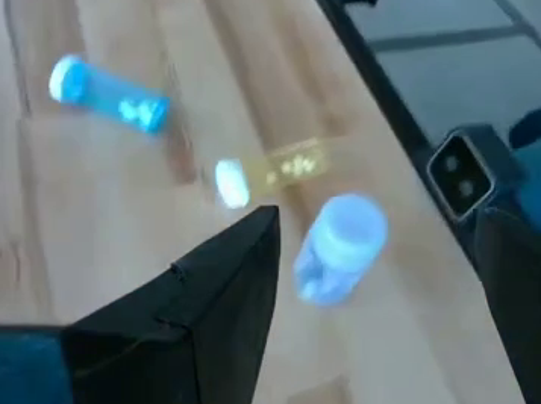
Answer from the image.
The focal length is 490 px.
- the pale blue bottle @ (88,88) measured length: 2.5 inches
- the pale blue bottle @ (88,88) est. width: 0.9 inches
